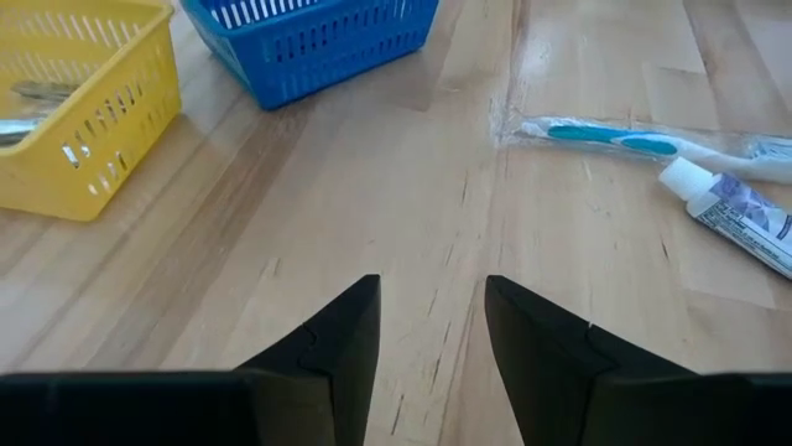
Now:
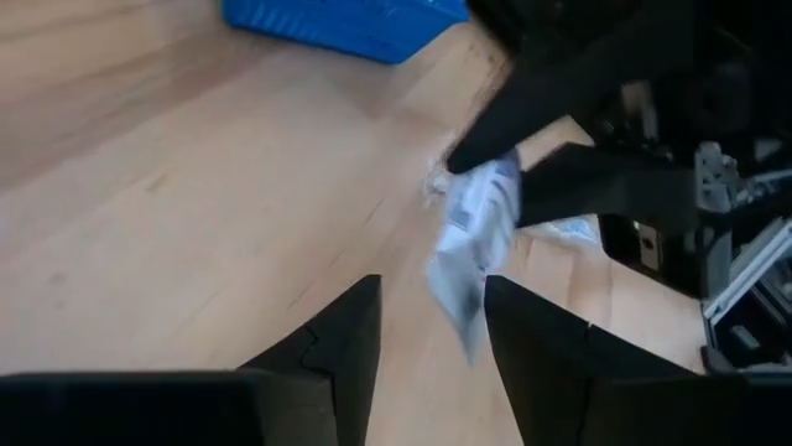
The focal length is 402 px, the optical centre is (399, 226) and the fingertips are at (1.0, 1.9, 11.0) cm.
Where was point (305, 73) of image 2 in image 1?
[346, 109]
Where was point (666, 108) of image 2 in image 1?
out of view
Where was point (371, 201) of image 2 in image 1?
[457, 182]
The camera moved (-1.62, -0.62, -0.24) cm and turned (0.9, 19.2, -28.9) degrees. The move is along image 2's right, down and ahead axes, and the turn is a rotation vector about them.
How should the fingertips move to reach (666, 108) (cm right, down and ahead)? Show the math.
Same point in image 1: out of view, so can't triangulate
Depth by eye ≈ 14.6 cm
Right of the camera ≈ 9.8 cm
Down from the camera ≈ -4.4 cm
From the fingertips = (right, down, depth) − fingertips = (9.8, -4.4, 14.6) − (1.0, 1.9, 11.0) = (8.8, -6.3, 3.6) cm
Between the fingers? no
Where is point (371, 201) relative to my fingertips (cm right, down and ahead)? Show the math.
Same point in image 1: (457, 182)
Lens distortion: small
Without the rotation = (457, 182) rotated by (-0.9, -19.2, 28.9) degrees = (339, 188)
Disparity in x = 339 − 371 = -32 px
Pixels from centre = 339 − 399 = -60 px
Depth = (focal length × move right − pixels from centre × move ahead) ÷ disparity = (402 × (-1.62) − (-60) × (-0.24)) ÷ (-32) = (-651.24 − 14.4) ÷ (-32) = -665.64 ÷ (-32) = 20.8 cm
Right of the camera = (x − centre x) × depth ÷ focal length = (371 − 399) × 20.8 ÷ 402 = -1.4 cm
Down from the camera = (y − centre y) × depth ÷ focal length = (201 − 226) × 20.8 ÷ 402 = -1.3 cm
From the fingertips = (right, down, depth) − fingertips = (-1.4, -1.3, 20.8) − (1.0, 1.9, 11.0) = (-2.4, -3.2, 9.8) cm
Between the fingers? no
